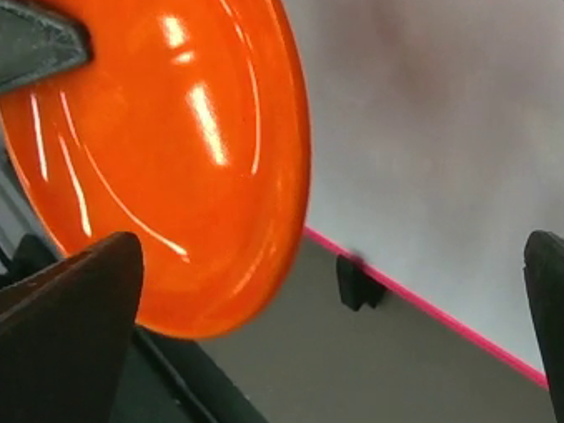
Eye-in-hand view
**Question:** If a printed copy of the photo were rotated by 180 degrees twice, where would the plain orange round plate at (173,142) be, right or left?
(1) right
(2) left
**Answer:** 2

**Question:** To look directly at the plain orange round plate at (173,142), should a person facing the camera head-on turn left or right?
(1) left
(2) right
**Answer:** 2

